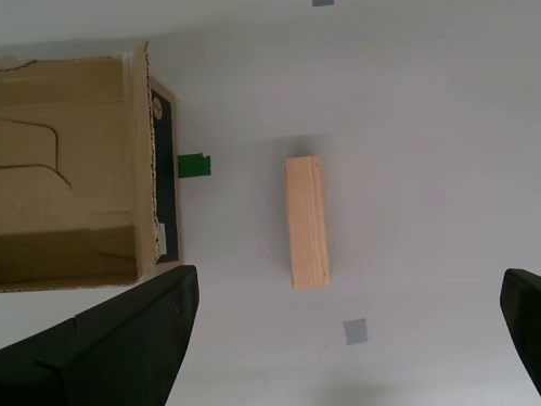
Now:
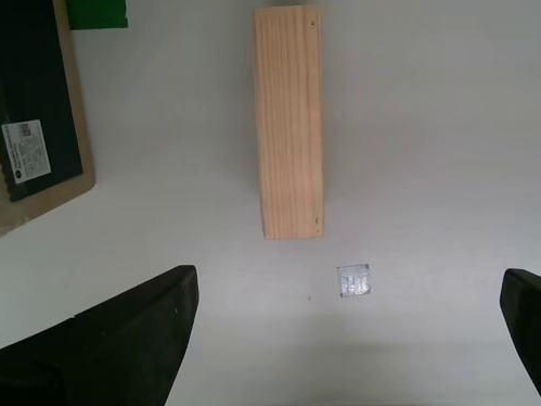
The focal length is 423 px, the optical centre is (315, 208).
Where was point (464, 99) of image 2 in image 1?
[413, 204]
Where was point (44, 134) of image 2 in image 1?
[165, 232]
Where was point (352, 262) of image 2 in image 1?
[354, 317]
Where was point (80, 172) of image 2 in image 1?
[177, 258]
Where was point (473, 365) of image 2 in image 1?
[454, 399]
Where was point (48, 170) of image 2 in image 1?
[165, 253]
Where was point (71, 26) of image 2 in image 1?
[178, 176]
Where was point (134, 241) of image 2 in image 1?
[205, 308]
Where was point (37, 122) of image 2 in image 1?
[163, 224]
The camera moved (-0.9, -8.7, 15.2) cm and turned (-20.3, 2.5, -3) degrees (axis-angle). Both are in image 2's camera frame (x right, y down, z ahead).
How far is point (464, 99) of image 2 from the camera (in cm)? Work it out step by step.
Same point in image 1: (413, 204)
Lens distortion: small
Corrected for the turn = (413, 204) rotated by (20.3, -2.5, 3) degrees = (404, 53)
Shift in x = 404 - 464 = -60 px
Pixels from centre = 404 - 315 = 89 px
Depth = (focal length * move right - pixels from centre * move ahead) / shift = (423 * (-0.9) - 89 * 15.2) / (-60) = (-380.7 - 1352.8) / (-60) = -1733.5 / (-60) = 28.9 cm
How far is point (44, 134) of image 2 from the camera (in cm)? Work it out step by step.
Same point in image 1: (165, 232)
Lens distortion: small
Corrected for the turn = (165, 232) rotated by (20.3, -2.5, 3) degrees = (139, 68)
Shift in x = 139 - 44 = 95 px
Pixels from centre = 139 - 315 = -176 px
Depth = (focal length * move right - pixels from centre * move ahead) / shift = (423 * (-0.9) - (-176) * 15.2) / 95 = (-380.7 - (-2675.2)) / 95 = 2294.5 / 95 = 24.2 cm
